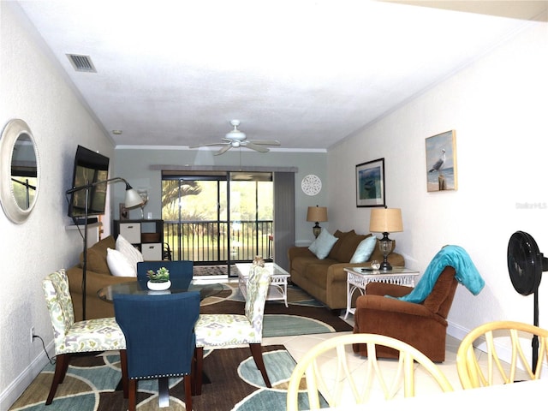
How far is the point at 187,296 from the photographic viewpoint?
2232mm

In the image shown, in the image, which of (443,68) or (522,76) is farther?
(443,68)

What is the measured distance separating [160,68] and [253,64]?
2.75ft

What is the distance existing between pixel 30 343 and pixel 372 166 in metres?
4.59

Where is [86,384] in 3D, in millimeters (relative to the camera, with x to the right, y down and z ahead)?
(-1349, 1294, 2953)

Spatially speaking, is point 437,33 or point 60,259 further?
point 60,259

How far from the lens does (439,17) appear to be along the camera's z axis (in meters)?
2.81

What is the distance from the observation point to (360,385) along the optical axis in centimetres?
288

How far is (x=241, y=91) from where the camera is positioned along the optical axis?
4355 mm

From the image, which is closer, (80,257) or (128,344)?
(128,344)

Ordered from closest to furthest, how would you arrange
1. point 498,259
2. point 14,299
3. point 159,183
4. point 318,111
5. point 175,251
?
1. point 14,299
2. point 498,259
3. point 318,111
4. point 159,183
5. point 175,251

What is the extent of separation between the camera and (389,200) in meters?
5.43

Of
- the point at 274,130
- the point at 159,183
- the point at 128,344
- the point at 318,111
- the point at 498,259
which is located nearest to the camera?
the point at 128,344

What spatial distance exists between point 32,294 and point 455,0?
11.7ft

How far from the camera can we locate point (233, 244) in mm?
8812

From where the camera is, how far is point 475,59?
359 cm

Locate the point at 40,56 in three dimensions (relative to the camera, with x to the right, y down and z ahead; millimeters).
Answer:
(-1784, -1142, 3131)

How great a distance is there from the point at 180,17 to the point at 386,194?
366cm

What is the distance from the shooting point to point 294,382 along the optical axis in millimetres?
1200

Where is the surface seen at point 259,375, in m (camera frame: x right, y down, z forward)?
(-0.11, 1.29, 3.12)

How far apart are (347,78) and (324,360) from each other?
261 cm

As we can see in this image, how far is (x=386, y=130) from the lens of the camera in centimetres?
544

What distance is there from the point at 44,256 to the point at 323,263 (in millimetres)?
3788
